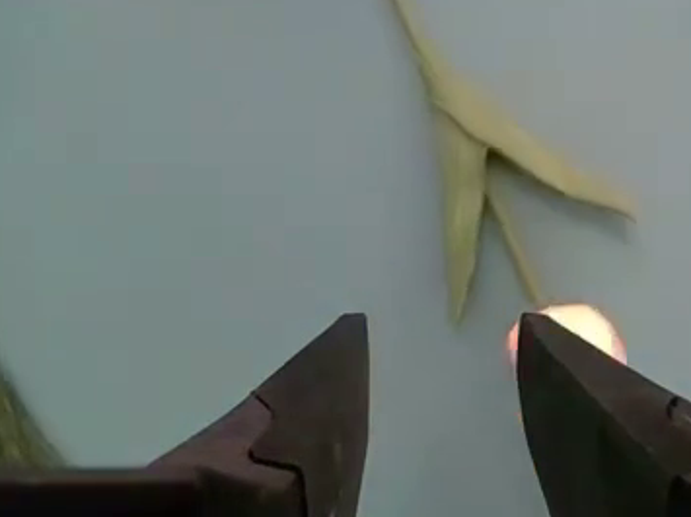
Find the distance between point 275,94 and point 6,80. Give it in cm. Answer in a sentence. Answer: Point 275,94 and point 6,80 are 17.5 cm apart.
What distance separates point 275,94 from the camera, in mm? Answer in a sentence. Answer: Point 275,94 has a depth from the camera of 278 mm.
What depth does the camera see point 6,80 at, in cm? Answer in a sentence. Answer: The z-distance from the camera to point 6,80 is 35.5 cm.
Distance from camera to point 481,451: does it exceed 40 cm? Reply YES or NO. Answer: NO
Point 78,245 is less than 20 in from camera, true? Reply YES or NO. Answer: YES
